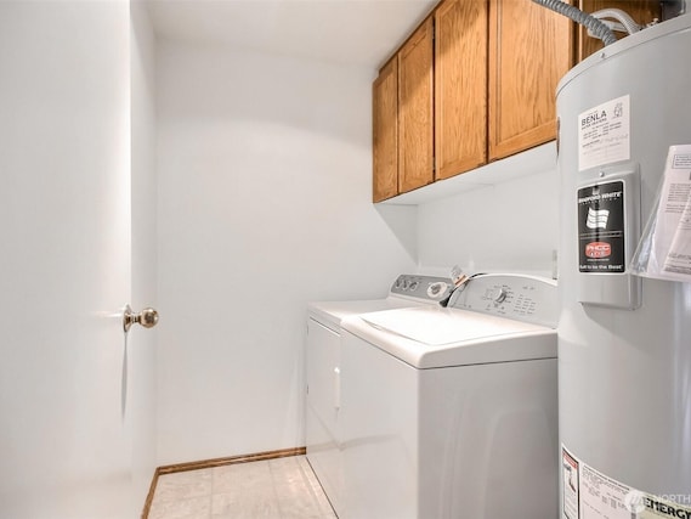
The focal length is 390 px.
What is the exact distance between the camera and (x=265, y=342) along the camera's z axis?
2.38 m

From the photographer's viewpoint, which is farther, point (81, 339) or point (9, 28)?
point (81, 339)

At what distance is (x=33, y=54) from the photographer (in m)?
0.48

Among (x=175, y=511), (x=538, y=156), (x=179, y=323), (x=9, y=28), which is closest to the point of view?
(x=9, y=28)

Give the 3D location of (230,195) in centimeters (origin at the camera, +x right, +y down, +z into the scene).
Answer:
(-69, -39, 234)

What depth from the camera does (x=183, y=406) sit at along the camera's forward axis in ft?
7.37

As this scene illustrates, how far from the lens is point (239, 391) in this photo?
2.34 m

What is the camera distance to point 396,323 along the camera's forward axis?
1325mm

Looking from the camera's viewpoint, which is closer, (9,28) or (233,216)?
(9,28)

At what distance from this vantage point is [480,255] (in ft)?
6.74

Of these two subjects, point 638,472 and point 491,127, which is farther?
point 491,127

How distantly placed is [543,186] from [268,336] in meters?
1.69

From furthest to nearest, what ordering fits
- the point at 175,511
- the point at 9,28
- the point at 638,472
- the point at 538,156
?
the point at 175,511 > the point at 538,156 > the point at 638,472 > the point at 9,28

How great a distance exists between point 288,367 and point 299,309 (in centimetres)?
37

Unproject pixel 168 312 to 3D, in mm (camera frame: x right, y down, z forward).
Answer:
(-1013, 305, 2227)

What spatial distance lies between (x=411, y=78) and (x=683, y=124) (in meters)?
1.64

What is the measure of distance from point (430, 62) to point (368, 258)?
3.95 ft

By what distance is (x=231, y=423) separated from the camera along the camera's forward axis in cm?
232

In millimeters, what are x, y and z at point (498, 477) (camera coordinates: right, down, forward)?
(417, 592, 1058)

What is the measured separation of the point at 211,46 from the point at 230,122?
439mm

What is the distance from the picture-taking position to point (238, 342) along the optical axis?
2.34 m

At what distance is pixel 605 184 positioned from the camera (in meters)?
0.68

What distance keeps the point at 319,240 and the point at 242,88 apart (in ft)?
3.37
